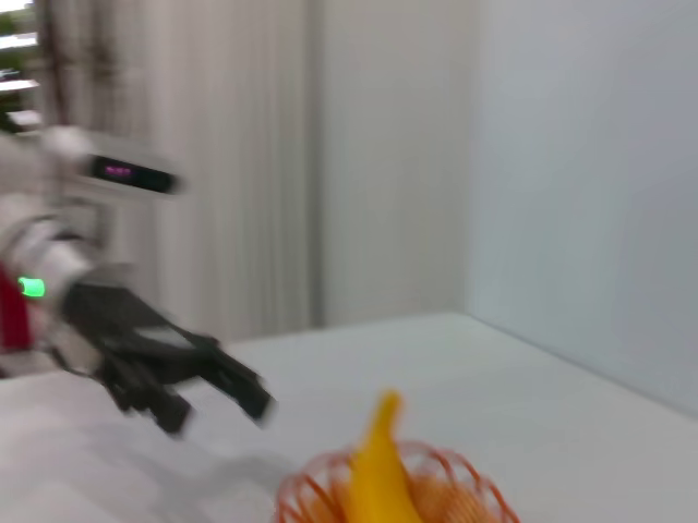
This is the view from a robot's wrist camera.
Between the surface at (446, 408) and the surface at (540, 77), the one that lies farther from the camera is the surface at (540, 77).
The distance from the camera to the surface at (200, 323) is 181 cm.
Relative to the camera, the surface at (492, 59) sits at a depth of 91 cm.
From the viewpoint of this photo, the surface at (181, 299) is 180 cm away.
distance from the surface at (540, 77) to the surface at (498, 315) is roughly 31 cm
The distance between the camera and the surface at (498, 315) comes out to 90 cm.
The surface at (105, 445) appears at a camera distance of 58 cm.
